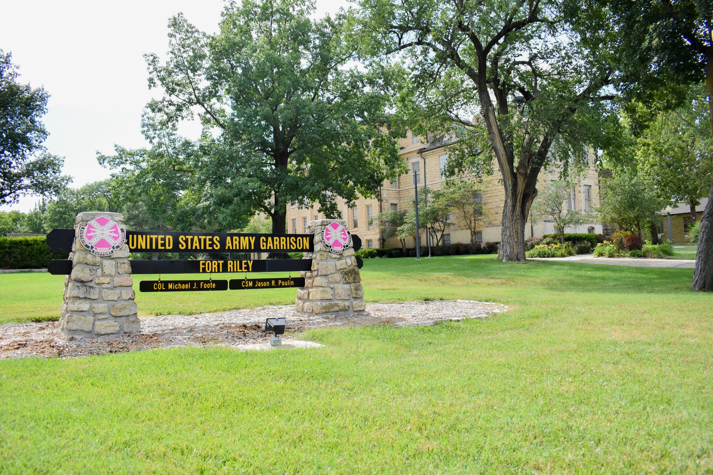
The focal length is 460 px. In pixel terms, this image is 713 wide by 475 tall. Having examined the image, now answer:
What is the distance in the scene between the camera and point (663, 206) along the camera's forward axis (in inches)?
1139

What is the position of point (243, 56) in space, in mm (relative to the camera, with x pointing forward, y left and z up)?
(22219, 5487, 8839)

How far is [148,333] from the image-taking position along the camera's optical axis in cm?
708

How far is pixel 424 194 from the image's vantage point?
34.7 meters

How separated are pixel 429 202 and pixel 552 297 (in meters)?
23.3

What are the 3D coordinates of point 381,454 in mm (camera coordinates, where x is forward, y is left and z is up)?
(2830, -155, -1345)

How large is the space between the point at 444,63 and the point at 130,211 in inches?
1356

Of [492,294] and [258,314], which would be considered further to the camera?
[492,294]

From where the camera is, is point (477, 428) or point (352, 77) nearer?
point (477, 428)

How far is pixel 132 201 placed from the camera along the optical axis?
24438mm

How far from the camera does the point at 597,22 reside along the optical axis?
1650 cm

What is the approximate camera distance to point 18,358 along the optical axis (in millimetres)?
5211

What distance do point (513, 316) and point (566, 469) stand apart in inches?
218

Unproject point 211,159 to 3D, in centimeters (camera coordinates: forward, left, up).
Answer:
(2164, 687, 369)

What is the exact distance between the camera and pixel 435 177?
38250 millimetres

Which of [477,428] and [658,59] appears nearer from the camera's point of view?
[477,428]

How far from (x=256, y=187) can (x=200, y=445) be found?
18.2m

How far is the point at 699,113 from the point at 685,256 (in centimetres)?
862

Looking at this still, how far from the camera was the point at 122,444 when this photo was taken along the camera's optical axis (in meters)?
2.89

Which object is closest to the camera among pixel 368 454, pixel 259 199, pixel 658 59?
pixel 368 454

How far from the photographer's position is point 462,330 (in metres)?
6.82

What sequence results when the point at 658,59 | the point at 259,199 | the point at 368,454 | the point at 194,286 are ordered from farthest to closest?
1. the point at 259,199
2. the point at 658,59
3. the point at 194,286
4. the point at 368,454

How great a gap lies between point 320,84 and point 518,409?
76.6ft
